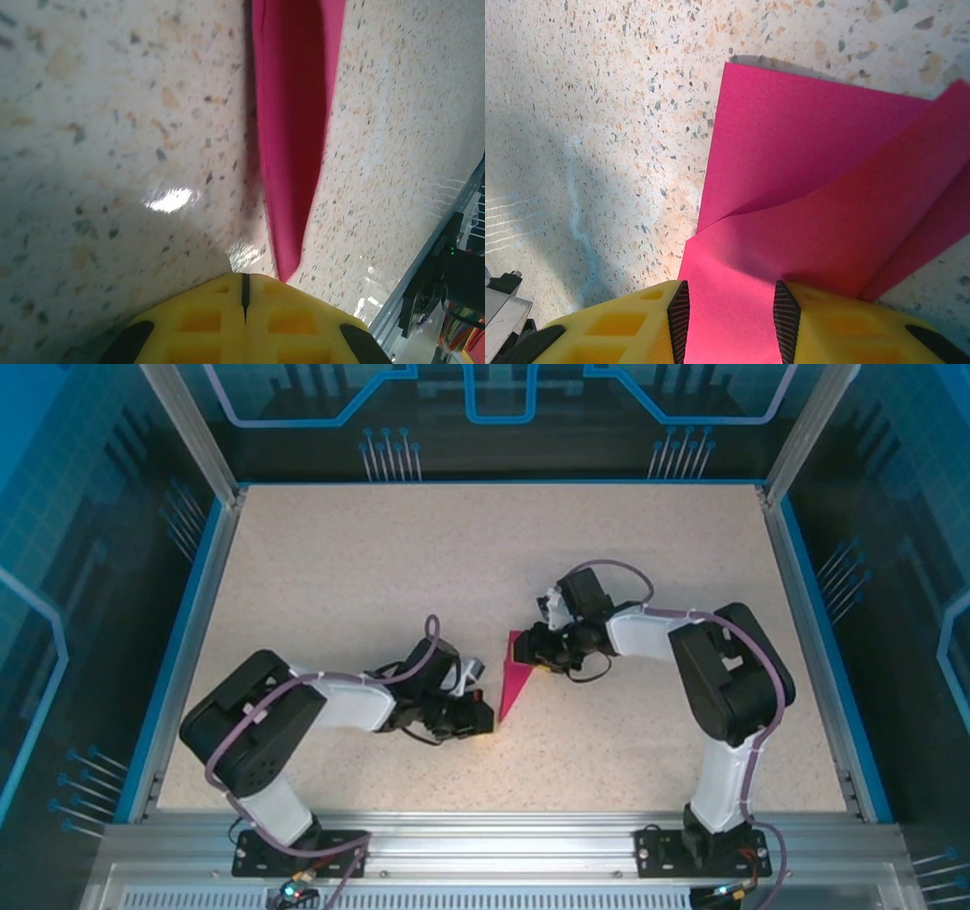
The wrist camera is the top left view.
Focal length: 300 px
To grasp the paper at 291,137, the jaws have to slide right.
